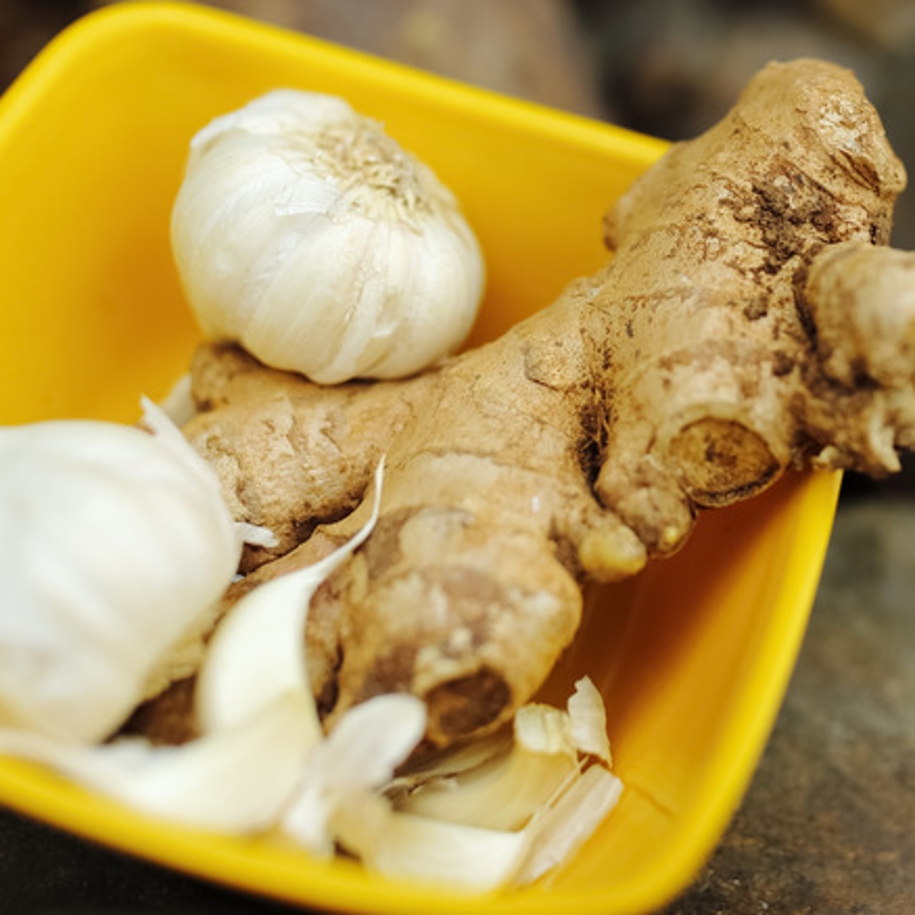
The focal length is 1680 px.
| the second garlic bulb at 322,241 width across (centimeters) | 5 |
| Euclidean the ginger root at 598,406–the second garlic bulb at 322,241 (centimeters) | 5 |
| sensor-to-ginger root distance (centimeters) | 24 |
